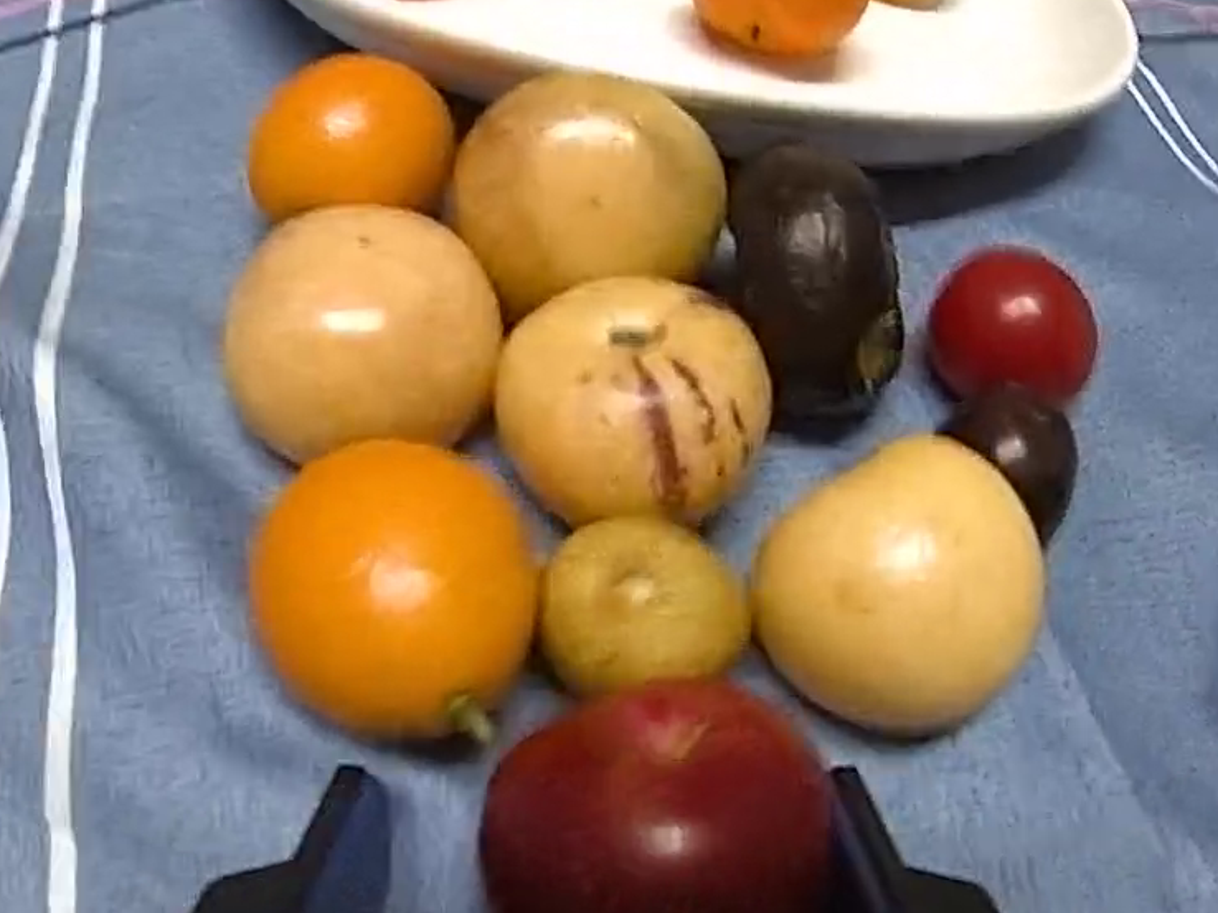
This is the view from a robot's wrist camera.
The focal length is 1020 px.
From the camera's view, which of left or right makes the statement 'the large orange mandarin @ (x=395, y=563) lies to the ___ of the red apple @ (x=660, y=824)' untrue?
Right.
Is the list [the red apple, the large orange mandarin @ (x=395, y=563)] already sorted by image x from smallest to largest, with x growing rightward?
No.
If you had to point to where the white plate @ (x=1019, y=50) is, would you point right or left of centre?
Right.
